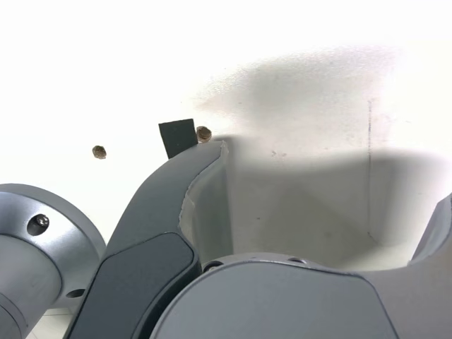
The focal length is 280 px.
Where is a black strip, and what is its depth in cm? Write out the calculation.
Location: (177, 138)
Opposite edges: (163, 141), (196, 134)
Span in pixels = sqrt((196 - 163)**2 + (141 - 134)**2) = 34 px
Actual span ~ 1.9 cm
Depth = focal length * actual span / span in pixels = 280 * 1.9 / 34 = 15.6 cm
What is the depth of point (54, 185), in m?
0.176
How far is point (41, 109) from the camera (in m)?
0.155
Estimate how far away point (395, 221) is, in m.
0.166
